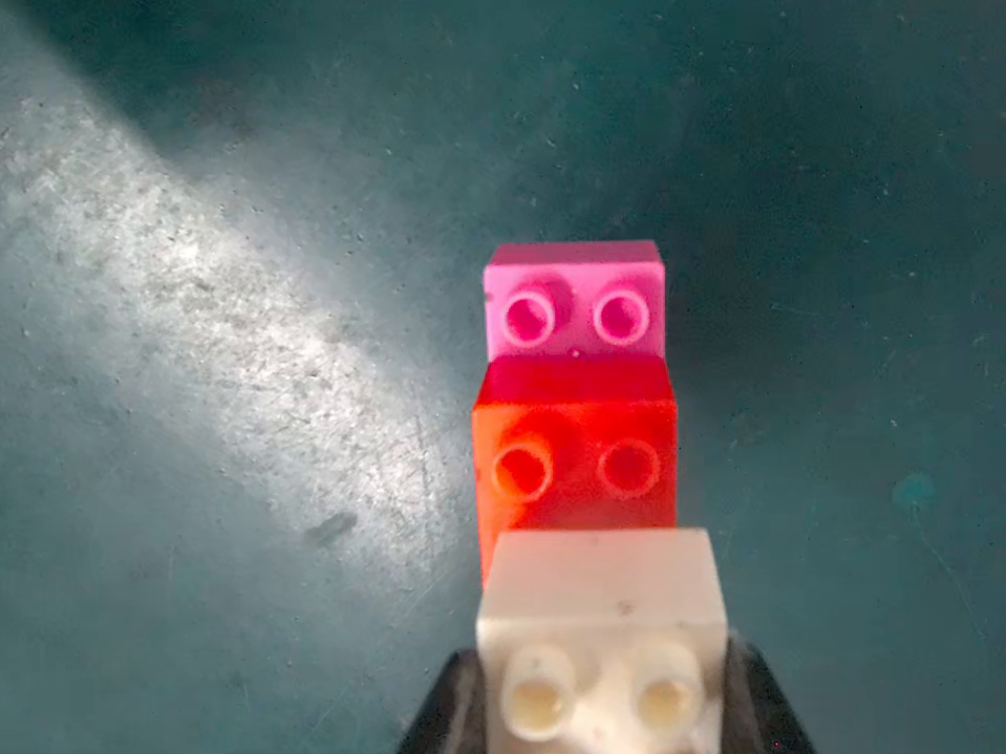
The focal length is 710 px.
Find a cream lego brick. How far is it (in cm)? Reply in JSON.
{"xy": [600, 616], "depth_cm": 8.7}
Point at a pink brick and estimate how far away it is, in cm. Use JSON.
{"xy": [572, 297], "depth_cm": 12.0}
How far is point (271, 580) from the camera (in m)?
0.247
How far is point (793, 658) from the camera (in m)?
0.263
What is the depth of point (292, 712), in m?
0.260
